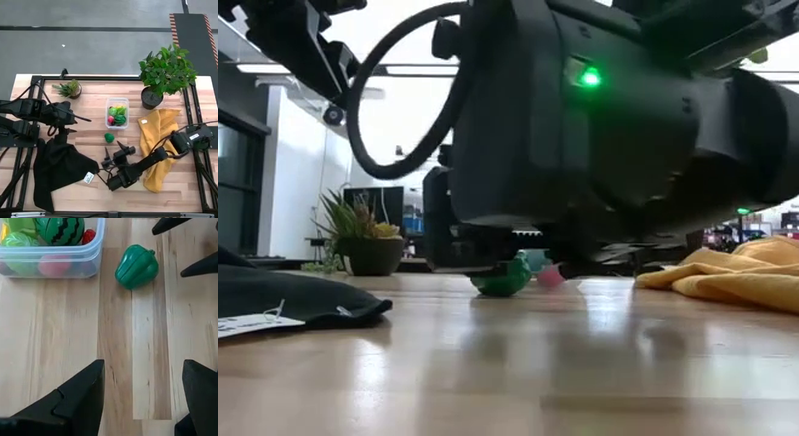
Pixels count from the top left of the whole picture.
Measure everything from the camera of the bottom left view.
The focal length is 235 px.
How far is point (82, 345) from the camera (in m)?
0.29
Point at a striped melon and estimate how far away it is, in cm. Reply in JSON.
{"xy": [60, 222], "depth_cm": 27.9}
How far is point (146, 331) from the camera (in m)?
0.29
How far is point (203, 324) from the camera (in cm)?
29.7
